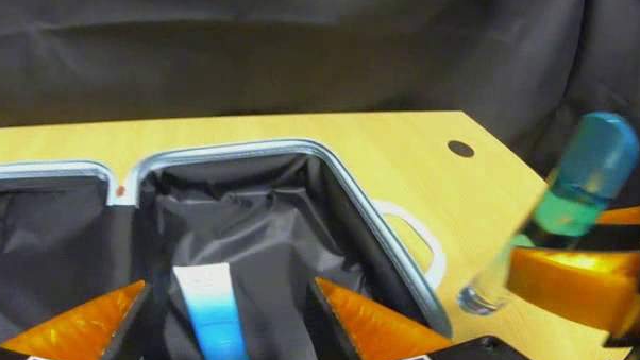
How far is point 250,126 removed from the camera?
1.648ft

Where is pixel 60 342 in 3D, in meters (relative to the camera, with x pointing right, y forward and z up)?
(-0.077, 0.072, -0.064)

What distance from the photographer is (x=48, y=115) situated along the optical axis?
0.38 metres

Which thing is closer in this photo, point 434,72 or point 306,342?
point 306,342

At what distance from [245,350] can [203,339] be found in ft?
0.10

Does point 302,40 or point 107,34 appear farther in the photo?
point 302,40

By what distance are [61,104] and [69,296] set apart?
358 millimetres

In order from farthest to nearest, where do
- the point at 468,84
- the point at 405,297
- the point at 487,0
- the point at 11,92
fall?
the point at 468,84
the point at 487,0
the point at 11,92
the point at 405,297

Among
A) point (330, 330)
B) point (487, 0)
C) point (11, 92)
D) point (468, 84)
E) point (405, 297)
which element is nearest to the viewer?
point (330, 330)

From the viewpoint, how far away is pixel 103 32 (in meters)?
0.33

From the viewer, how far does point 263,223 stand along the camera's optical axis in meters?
0.34

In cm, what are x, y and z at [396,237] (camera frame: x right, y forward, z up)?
(6.6, 27.8, -5.5)

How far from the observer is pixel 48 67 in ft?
1.07

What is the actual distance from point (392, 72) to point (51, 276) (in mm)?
577

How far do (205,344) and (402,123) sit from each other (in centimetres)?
51.4

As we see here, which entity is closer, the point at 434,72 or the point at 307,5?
the point at 307,5

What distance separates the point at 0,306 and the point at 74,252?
8.8 cm

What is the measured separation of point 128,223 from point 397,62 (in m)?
0.50

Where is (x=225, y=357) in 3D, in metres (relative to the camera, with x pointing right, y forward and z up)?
(-0.057, 0.206, -0.147)

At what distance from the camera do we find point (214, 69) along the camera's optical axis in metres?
0.44

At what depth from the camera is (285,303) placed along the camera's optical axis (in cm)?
27.4

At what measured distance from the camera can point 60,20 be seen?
0.29 m

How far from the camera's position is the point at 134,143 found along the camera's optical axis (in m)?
0.41
